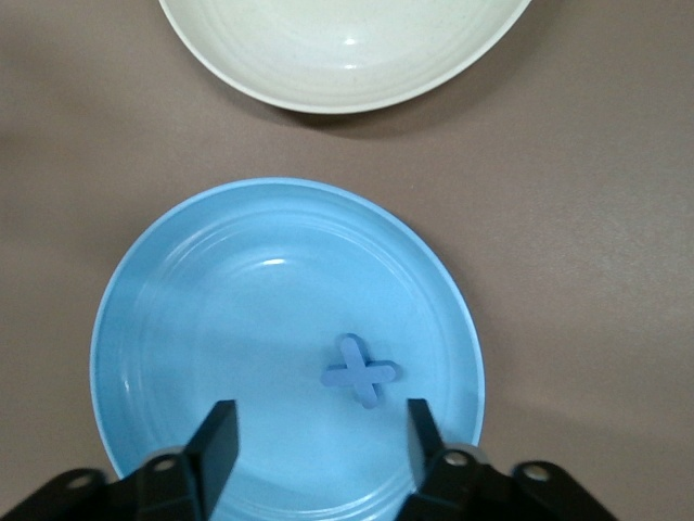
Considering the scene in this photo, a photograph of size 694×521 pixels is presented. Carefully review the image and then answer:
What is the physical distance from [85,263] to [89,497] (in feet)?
0.673

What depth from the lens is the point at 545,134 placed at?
212 mm

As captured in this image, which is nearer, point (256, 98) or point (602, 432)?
point (602, 432)

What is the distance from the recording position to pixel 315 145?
23.3 cm

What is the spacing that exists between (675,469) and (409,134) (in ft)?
0.707

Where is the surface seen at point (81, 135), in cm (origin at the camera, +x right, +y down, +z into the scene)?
(-17.0, -8.1, 26.4)

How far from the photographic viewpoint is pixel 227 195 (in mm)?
226

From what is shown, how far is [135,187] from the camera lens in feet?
0.847

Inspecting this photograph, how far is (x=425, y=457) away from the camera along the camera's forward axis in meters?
0.120

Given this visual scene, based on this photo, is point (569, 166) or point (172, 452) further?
point (569, 166)

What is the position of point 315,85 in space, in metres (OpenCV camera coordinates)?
(-0.019, -0.097, 0.228)

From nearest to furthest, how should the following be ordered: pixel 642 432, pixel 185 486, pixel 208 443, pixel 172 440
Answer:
pixel 185 486
pixel 208 443
pixel 642 432
pixel 172 440

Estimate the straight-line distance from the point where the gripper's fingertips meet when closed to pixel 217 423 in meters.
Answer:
0.042

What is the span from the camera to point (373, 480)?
0.731ft

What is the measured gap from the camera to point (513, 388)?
218mm

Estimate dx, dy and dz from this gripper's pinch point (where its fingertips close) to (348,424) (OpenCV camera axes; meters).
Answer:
(0.010, 0.029, 0.066)

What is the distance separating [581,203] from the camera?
21.0cm

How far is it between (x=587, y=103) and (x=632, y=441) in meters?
0.171

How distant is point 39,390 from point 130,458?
97 millimetres

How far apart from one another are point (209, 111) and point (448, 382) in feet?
0.672

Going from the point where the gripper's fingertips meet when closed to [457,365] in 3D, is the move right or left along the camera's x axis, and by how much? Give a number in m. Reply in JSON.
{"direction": "right", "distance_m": 0.065}

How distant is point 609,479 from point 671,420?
42 millimetres

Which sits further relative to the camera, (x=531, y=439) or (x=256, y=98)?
(x=256, y=98)

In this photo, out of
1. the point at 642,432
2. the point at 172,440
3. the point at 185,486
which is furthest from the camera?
the point at 172,440

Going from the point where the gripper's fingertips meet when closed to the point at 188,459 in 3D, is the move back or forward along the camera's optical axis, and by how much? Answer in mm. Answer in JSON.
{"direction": "back", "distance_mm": 47}

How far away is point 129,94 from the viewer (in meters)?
0.258

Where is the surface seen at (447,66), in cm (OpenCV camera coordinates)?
(4.9, -9.8, 21.0)
